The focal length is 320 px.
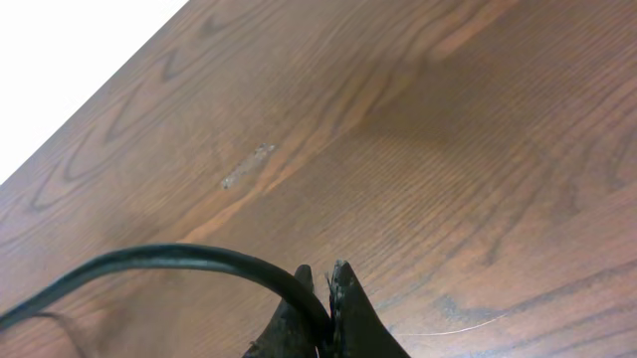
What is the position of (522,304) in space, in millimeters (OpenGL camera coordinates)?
(163, -101, -253)

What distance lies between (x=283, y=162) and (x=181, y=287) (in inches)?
7.66

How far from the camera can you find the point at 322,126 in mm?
357

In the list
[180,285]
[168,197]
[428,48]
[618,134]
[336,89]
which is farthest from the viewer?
[168,197]

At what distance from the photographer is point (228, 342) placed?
1.134 feet

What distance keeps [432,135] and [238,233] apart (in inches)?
9.21

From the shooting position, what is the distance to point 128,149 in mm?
477

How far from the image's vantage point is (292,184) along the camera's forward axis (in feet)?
1.171

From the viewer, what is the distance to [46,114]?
0.536m

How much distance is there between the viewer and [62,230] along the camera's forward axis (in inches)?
19.59

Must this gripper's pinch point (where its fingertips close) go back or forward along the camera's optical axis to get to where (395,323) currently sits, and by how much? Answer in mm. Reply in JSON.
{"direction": "forward", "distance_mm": 191}

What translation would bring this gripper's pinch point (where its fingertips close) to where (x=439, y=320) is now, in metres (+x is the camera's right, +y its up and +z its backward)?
(0.105, -0.087, -0.179)

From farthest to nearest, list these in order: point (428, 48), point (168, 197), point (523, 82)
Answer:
point (168, 197), point (428, 48), point (523, 82)

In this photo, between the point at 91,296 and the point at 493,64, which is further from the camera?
the point at 91,296

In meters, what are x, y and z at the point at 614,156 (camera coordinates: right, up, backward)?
(0.234, 0.016, -0.250)

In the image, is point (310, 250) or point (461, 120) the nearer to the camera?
point (461, 120)

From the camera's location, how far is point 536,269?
0.254 metres

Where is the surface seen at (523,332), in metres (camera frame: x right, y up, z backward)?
(0.162, -0.121, -0.249)

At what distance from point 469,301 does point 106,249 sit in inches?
18.07

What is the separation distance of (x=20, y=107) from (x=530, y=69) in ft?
2.288

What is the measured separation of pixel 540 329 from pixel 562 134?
0.158 metres

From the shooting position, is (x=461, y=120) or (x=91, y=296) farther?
(x=91, y=296)

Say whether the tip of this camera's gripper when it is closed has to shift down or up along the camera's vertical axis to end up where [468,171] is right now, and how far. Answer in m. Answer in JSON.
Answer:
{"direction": "up", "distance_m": 0.040}

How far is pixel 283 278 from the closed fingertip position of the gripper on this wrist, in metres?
0.020

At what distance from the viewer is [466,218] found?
28.2 centimetres

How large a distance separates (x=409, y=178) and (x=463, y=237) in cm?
7.0

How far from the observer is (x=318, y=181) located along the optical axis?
0.345 meters
